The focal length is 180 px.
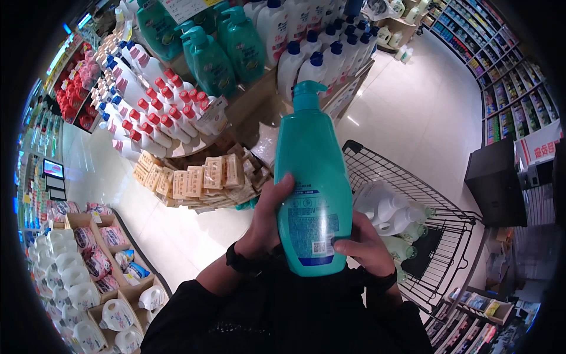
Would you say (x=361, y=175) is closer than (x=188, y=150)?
No

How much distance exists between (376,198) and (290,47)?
0.644 metres

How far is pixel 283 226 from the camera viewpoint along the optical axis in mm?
227

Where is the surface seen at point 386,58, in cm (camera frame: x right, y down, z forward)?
(130.9, -173.7, 179.5)

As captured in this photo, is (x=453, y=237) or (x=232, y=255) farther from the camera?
(x=453, y=237)

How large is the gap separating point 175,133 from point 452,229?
46.35 inches

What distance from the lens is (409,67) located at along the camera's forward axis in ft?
5.906

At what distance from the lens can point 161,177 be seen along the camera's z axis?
482 mm

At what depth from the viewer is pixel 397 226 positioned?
0.649 metres

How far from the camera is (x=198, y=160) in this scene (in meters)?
0.675

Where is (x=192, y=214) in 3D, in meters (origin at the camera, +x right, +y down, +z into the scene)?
(-0.834, 0.255, 1.347)

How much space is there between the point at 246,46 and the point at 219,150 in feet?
1.408

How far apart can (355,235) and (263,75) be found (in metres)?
0.542

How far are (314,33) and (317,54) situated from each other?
0.133 metres

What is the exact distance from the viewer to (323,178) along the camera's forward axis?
0.690ft

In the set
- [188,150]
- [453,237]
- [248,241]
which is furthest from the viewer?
[453,237]

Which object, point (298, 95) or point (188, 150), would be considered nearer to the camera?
point (298, 95)

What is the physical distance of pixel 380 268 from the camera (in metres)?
0.245

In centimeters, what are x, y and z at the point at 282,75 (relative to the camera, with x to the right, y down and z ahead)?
(-3.2, -35.7, 52.0)

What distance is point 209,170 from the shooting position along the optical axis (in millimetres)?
461

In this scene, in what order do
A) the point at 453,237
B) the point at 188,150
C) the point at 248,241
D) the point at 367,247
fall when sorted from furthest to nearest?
the point at 453,237 > the point at 188,150 > the point at 248,241 > the point at 367,247

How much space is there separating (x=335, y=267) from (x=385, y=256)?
0.083 meters

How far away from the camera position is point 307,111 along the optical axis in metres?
0.216
